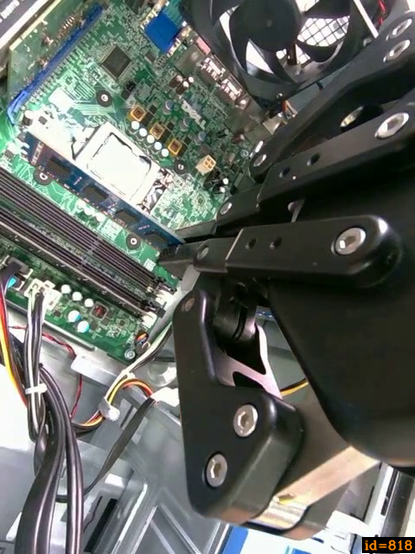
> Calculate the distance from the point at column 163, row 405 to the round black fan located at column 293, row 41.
My estimate is 0.235 meters.
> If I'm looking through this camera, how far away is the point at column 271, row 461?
Depth: 0.068 meters.
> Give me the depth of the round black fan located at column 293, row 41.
The camera is 0.211 meters from the round black fan located at column 293, row 41.
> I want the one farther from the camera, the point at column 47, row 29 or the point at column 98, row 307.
Looks like the point at column 98, row 307.
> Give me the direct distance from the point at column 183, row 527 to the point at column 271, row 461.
roughly 0.102 meters
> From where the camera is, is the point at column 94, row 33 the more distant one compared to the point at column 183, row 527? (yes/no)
yes
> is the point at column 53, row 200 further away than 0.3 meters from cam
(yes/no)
no
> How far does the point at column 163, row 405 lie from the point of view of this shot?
Around 0.199 meters.
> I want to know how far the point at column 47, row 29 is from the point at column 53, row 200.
Looks like 0.095 meters.
